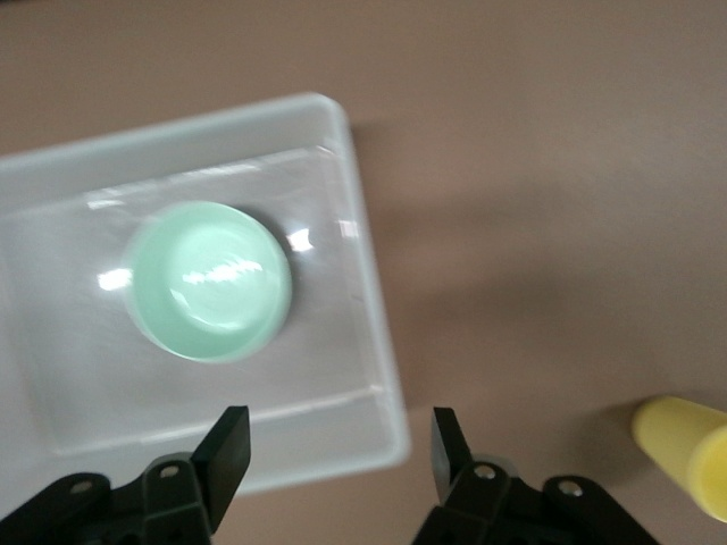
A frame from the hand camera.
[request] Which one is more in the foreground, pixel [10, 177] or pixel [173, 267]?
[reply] pixel [10, 177]
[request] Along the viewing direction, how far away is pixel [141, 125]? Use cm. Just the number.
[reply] 35.8
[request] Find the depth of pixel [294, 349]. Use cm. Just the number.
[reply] 37.8
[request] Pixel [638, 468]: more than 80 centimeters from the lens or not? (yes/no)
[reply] no
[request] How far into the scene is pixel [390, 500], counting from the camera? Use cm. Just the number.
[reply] 39.3
